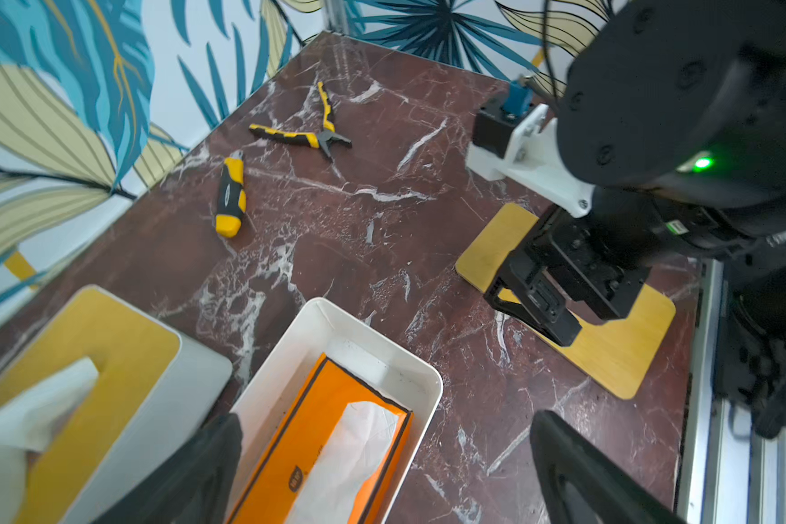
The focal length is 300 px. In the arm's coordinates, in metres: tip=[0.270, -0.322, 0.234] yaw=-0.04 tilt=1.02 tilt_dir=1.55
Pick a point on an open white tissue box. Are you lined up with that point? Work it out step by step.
Open white tissue box: at (376, 338)
Spot straight below the gripper: (392, 437)
Offset right in the picture ≈ -0.013 m
Offset up in the picture ≈ 0.072 m
Picture right, in the arm's axes = (cos(yaw), sin(yaw)) = (cos(-0.04), sin(-0.04)) = (0.999, -0.040)
Picture up, in the arm's axes = (-sin(yaw), cos(yaw)) = (0.040, 0.999)
Move = offset right * picture right + offset up * picture up = -0.013 * (0.999, -0.040) + 0.072 * (0.040, 0.999) = (-0.010, 0.072) m
New position = tip + move = (0.270, -0.322) + (-0.010, 0.072) = (0.260, -0.250) m
Length of the move = sqrt((-0.010)^2 + 0.072^2) = 0.073 m
Lined up (within 0.02 m)? 0.073 >= 0.02, so no
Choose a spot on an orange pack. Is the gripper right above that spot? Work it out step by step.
Orange pack: at (303, 438)
Spot straight below the gripper: (392, 437)
Offset right in the picture ≈ -0.066 m
Offset up in the picture ≈ 0.000 m
Picture right, in the arm's axes = (cos(yaw), sin(yaw)) = (cos(-0.04), sin(-0.04)) = (0.999, -0.040)
Picture up, in the arm's axes = (-sin(yaw), cos(yaw)) = (0.040, 0.999)
Move = offset right * picture right + offset up * picture up = -0.066 * (0.999, -0.040) + 0.000 * (0.040, 0.999) = (-0.066, 0.003) m
New position = tip + move = (0.270, -0.322) + (-0.066, 0.003) = (0.204, -0.319) m
Length of the move = sqrt((-0.066)^2 + 0.003^2) = 0.066 m
Lined up (within 0.02 m)? 0.066 >= 0.02, so no
